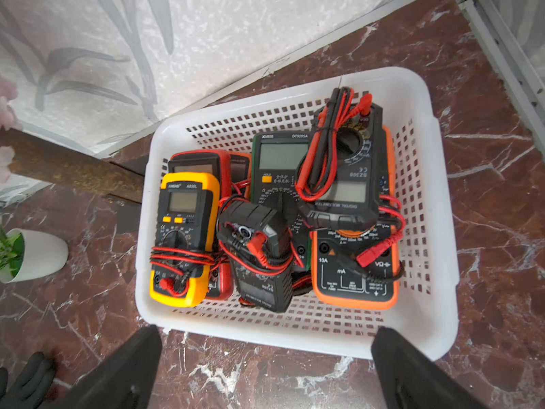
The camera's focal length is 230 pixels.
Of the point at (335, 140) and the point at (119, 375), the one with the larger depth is the point at (335, 140).
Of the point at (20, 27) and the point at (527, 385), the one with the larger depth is the point at (20, 27).
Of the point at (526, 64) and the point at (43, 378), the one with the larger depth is the point at (43, 378).
